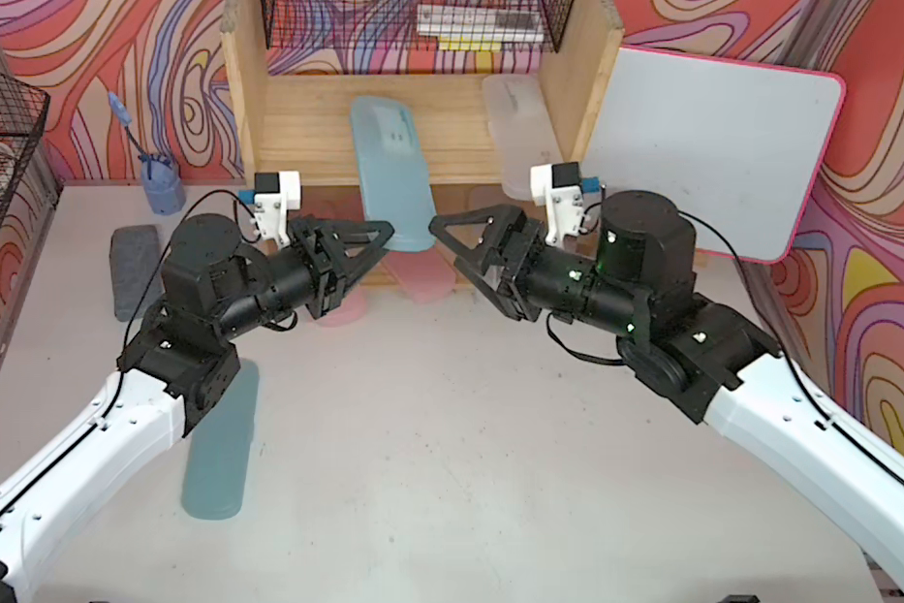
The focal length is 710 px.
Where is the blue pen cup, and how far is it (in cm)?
(164, 176), 112.7 cm
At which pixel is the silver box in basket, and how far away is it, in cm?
(455, 25), 83.3 cm
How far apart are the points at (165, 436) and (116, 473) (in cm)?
5.1
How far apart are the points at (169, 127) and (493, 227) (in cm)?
72.5
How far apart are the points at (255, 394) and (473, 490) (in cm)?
31.6
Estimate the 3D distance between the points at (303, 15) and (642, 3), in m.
0.489
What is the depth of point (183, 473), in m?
0.897
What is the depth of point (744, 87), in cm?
97.9
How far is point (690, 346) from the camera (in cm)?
53.1
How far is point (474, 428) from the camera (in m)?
0.944
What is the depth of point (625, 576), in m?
0.825
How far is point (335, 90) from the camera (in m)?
0.954
